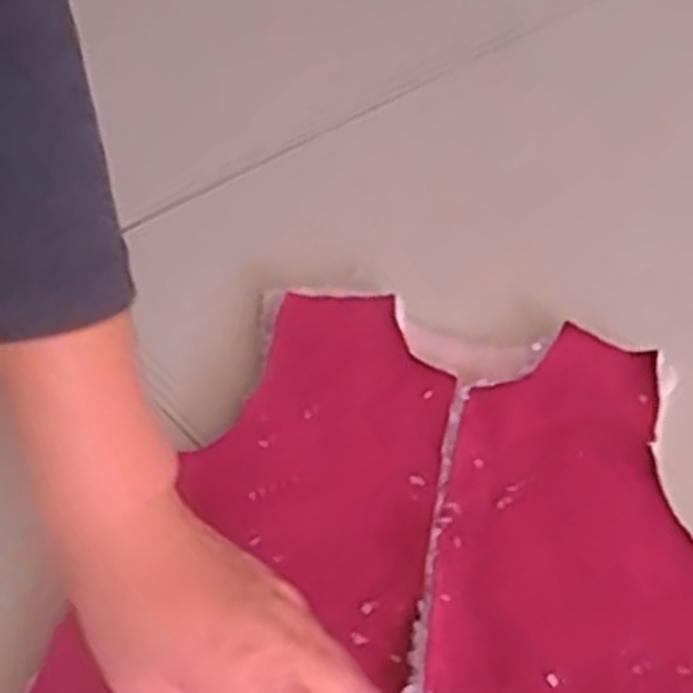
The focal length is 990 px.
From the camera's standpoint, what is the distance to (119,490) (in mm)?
345

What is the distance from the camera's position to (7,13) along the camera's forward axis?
0.29m

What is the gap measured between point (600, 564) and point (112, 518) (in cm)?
25.5

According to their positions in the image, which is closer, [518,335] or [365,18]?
[518,335]

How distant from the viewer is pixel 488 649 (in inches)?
17.57

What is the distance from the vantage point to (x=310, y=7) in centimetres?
80.8

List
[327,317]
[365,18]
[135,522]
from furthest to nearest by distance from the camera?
[365,18] → [327,317] → [135,522]

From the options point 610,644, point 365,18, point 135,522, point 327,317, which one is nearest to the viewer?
point 135,522

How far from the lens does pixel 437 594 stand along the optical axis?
0.46 m

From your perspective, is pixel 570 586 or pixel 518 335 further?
pixel 518 335

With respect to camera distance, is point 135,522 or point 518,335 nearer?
point 135,522

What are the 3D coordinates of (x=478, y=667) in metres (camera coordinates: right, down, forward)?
(0.060, 0.147, 0.440)

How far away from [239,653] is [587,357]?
0.32 metres

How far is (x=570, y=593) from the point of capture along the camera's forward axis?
469 mm

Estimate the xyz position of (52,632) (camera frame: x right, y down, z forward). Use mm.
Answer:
(-133, 130, 438)

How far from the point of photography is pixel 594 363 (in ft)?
1.89

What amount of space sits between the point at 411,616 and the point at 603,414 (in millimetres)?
172

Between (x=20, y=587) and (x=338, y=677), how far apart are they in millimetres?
175

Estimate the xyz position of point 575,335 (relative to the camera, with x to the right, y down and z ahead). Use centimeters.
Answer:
(13.4, -0.5, 58.2)

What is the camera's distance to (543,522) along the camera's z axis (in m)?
0.50

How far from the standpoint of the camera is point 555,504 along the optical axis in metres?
0.50

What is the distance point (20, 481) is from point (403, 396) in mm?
205

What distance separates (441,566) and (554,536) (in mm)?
62
